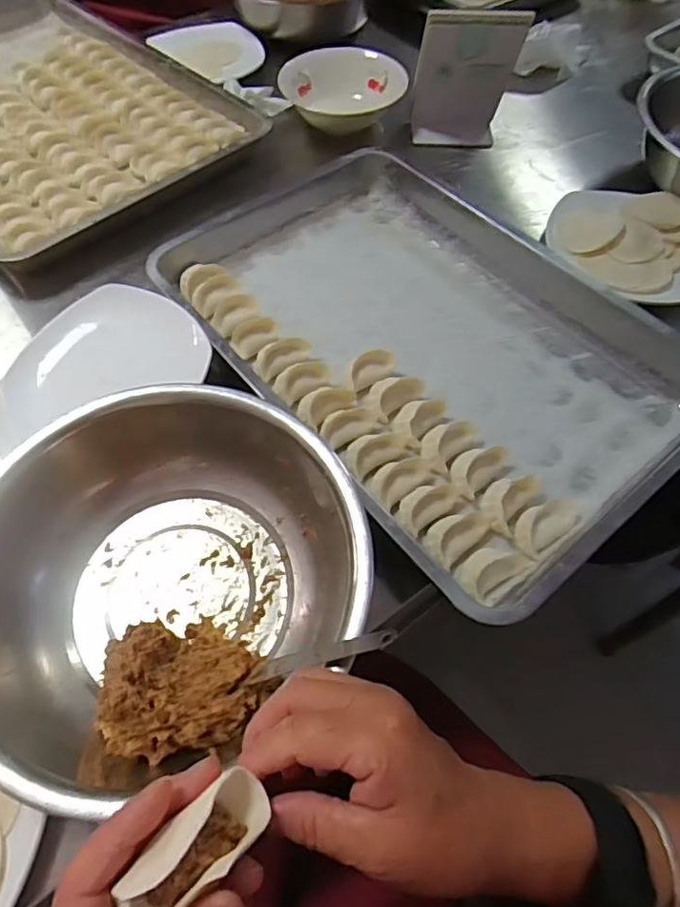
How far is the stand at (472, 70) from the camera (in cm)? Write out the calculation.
Edges: (471, 11), (471, 148)
Actual size: about 17.2 cm
Size in the image = 148 - 11 = 137 px
Focal length: about 560 px
Depth = focal length * actual size / size in the image = 560 * 17.2 / 137 = 70.3 cm
